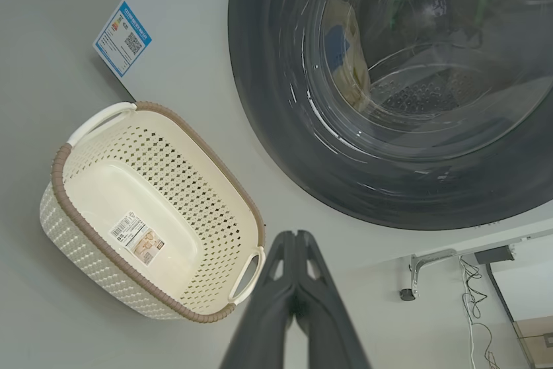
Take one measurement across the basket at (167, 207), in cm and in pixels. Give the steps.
Real size ≈ 24.6 cm
Edges: (94, 281), (218, 156)
Apparent size = √((218 − 94)² + (281 − 156)²) = 176 px
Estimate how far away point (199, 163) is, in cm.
52.9
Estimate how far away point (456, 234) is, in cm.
49.9
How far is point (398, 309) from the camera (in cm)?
122.9
